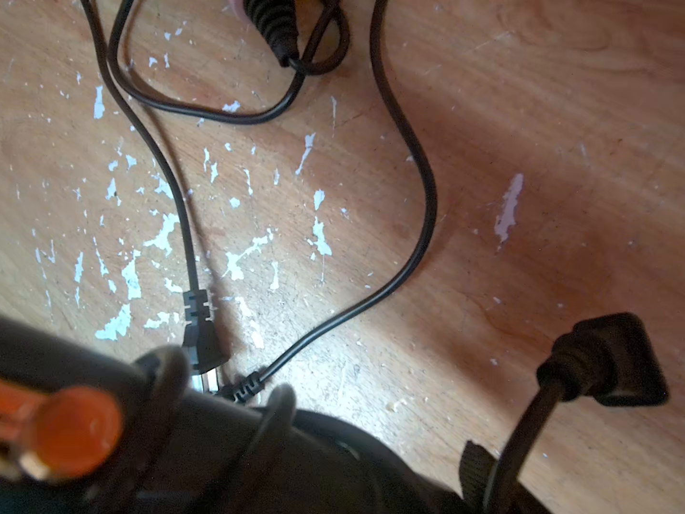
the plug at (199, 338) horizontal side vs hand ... left
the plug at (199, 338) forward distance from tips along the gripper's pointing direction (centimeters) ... 8
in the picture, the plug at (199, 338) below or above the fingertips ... above
